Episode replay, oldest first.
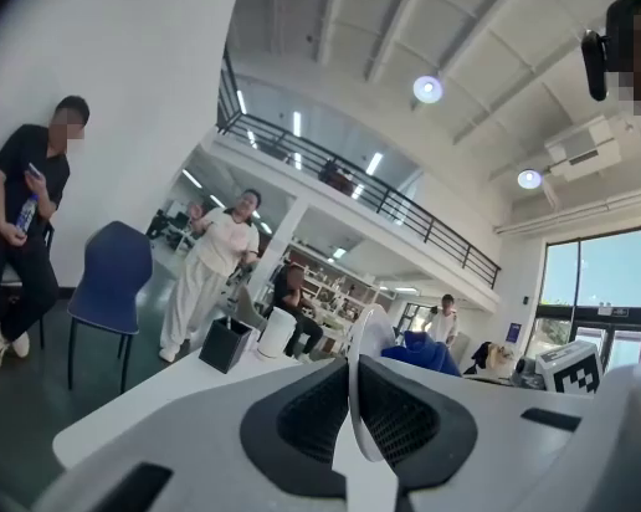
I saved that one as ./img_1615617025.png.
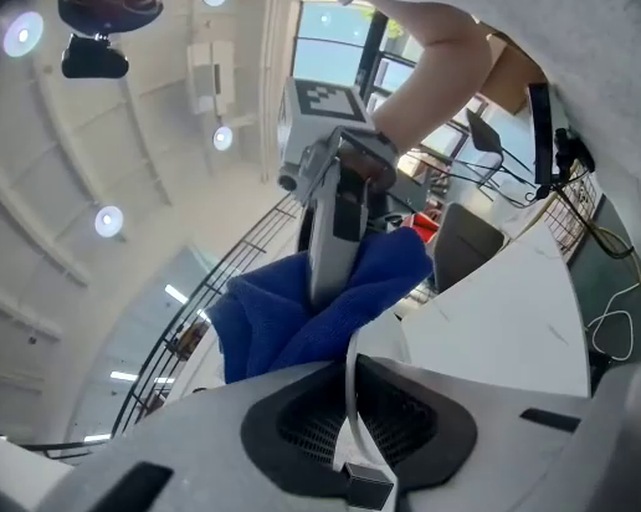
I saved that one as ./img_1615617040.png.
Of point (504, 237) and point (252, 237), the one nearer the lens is point (504, 237).
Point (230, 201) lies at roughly 17 ft from the camera.
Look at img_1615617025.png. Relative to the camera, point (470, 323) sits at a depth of 13 ft.
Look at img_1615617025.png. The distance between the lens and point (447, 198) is 14 ft.
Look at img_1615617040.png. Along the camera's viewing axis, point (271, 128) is 15 ft out.
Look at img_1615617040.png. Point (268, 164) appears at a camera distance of 18 ft.
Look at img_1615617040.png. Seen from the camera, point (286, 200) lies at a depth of 18 ft.
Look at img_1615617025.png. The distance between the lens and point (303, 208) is 11 ft.
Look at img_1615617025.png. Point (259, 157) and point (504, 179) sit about 21 ft from each other.
